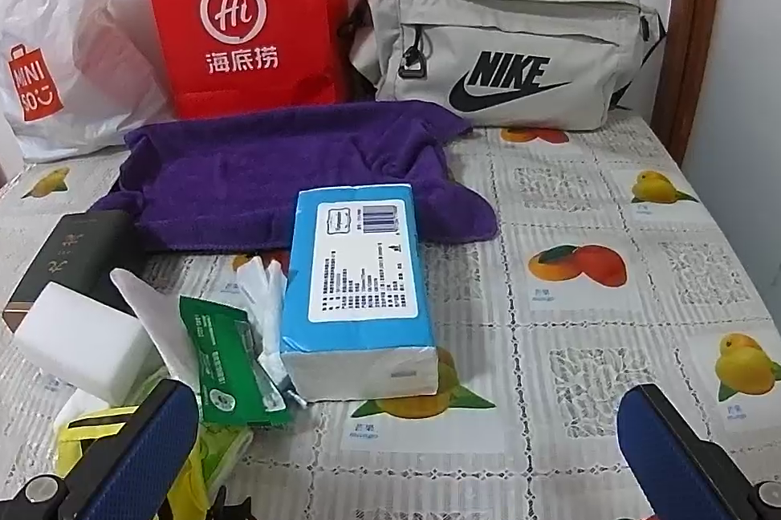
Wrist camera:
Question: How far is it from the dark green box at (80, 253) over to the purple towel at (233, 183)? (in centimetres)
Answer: 20

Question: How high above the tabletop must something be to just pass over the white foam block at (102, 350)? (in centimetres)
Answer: 8

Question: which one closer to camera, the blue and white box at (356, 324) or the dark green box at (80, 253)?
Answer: blue and white box

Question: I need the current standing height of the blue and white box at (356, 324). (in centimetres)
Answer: 6

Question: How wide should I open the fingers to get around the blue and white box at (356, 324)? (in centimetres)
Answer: 9

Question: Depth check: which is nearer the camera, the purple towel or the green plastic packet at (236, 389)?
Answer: green plastic packet

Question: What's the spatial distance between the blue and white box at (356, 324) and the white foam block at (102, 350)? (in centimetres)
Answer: 15

